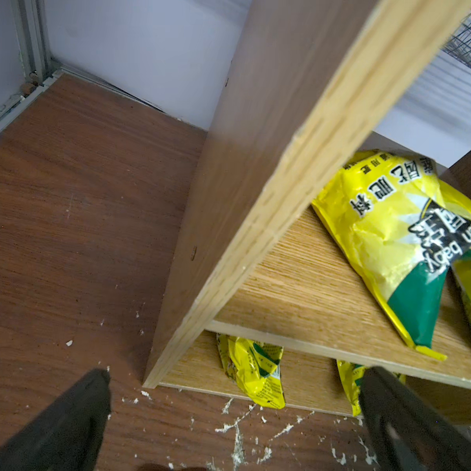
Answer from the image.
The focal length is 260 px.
**Question:** Left/right offset of the yellow flowered fertilizer bag at column 402, row 224 with respect to the end effector? In cm, please. Return JSON. Count right as positive.
**Answer:** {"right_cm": 9.9}

**Question:** From what the wrist cam shows, up or down to be dead-on the yellow flowered fertilizer bag at column 402, row 224? Return JSON.
**Answer:** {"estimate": "up"}

**Question:** Along the tool's pointing axis, how far past the tip is the yellow flowered fertilizer bag at column 402, row 224? In cm, please. Return JSON.
**Answer:** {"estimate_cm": 7.6}

